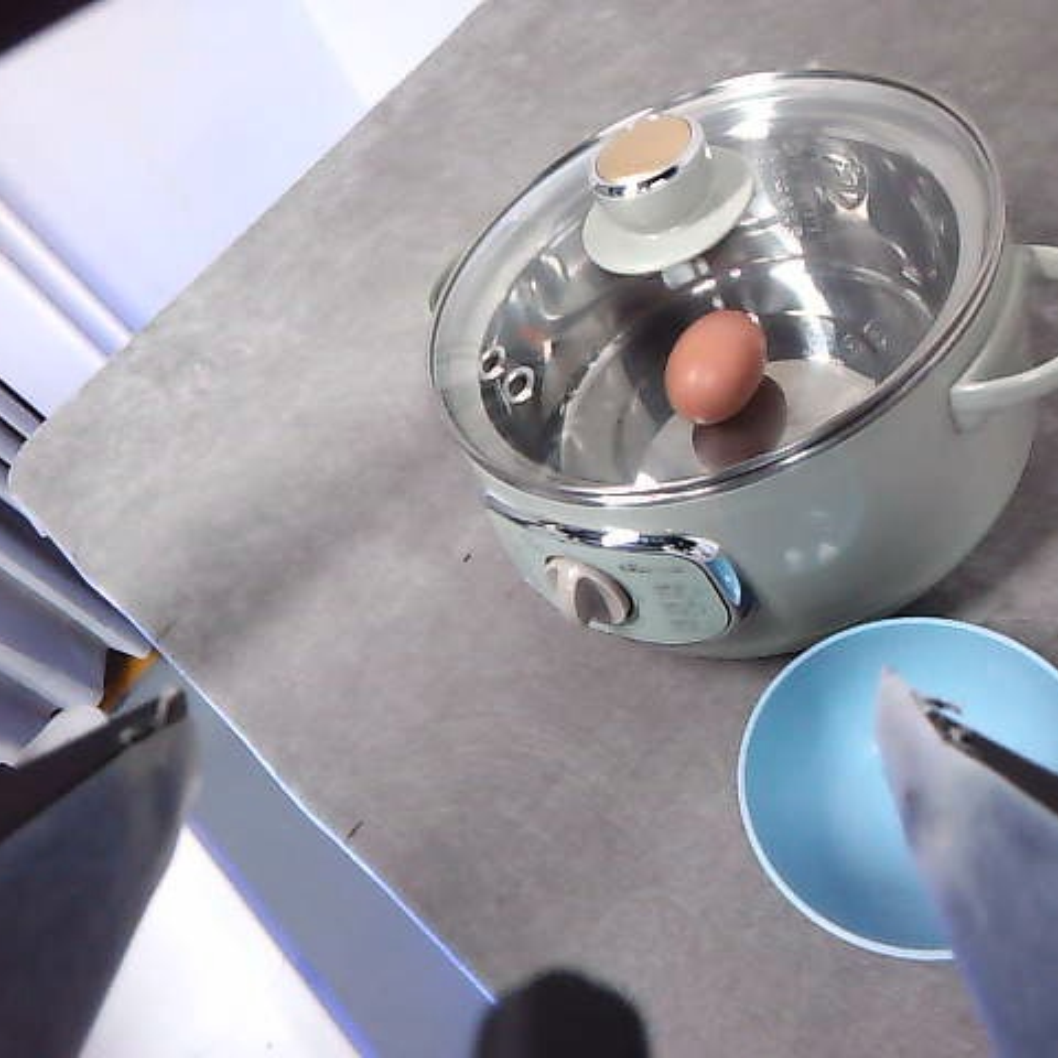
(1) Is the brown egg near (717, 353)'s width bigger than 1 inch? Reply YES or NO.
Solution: YES.
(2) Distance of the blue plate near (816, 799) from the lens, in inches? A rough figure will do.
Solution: 15 inches.
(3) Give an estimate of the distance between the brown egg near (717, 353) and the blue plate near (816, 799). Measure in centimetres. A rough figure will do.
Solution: 19 centimetres.
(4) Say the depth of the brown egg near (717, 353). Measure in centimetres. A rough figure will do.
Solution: 44 centimetres.
